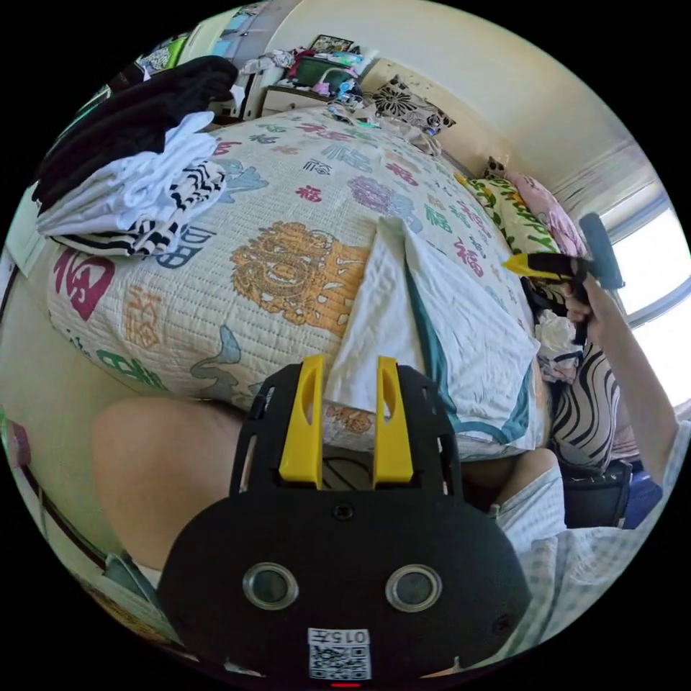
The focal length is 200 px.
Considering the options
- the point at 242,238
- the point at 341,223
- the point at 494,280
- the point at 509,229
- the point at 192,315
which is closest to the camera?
the point at 192,315

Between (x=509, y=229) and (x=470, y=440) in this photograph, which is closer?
(x=470, y=440)

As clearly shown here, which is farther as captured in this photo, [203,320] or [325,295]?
[325,295]

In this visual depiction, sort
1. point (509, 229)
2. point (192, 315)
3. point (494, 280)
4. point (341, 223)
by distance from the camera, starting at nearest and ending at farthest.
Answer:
1. point (192, 315)
2. point (341, 223)
3. point (494, 280)
4. point (509, 229)

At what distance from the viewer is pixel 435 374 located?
9.61 inches

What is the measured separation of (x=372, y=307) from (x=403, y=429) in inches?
7.37

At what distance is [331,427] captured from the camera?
0.717 ft

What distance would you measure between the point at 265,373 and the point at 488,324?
41.6 centimetres

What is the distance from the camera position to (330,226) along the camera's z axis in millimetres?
269

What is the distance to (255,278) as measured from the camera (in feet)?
0.630

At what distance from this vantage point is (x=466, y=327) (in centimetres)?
31.7

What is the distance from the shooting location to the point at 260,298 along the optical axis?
0.186 m

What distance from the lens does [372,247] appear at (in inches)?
11.05

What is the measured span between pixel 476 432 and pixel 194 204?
508 mm

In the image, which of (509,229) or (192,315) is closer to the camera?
(192,315)

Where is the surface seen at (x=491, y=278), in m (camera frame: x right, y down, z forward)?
(0.397, -0.202, 0.454)

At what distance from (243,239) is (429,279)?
0.270 m

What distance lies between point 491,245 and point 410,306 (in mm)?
654

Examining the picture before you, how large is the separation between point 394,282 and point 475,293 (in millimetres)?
219

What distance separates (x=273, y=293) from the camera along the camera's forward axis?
19.5 cm

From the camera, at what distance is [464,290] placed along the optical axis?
1.125 feet

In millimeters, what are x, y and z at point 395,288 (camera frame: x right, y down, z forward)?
(67, -88, 268)

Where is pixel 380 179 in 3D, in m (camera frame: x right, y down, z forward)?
(0.082, -0.426, 0.388)
